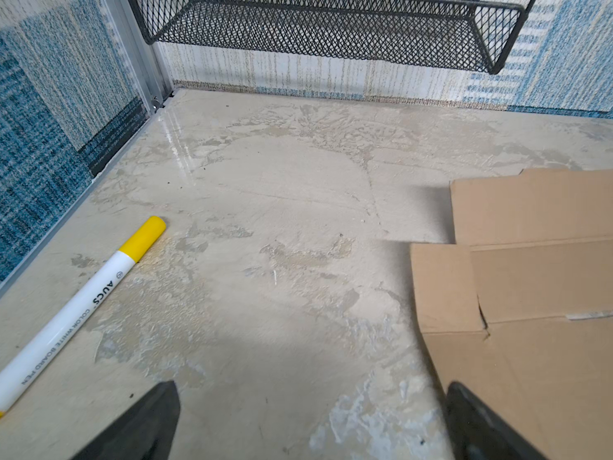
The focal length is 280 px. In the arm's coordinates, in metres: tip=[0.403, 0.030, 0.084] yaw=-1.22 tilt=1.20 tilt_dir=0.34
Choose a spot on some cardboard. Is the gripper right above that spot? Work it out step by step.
Cardboard: pixel (605, 389)
Spot straight below the gripper: (304, 436)
Offset right in the image ~ 0.174 m
Offset up in the image ~ 0.018 m
Image right, in the arm's axes = (cos(yaw), sin(yaw)) = (cos(-1.22), sin(-1.22)) = (0.344, -0.939)
Image up, in the arm's axes = (-sin(yaw), cos(yaw)) = (0.939, 0.344)
Move = offset right * image right + offset up * image up = 0.174 * (0.344, -0.939) + 0.018 * (0.939, 0.344) = (0.077, -0.157) m
Target = tip + move = (0.403, 0.030) + (0.077, -0.157) = (0.480, -0.127) m
Length of the move = sqrt(0.077**2 + (-0.157)**2) = 0.175 m
Lined up (within 0.02 m)? 0.175 >= 0.02, so no
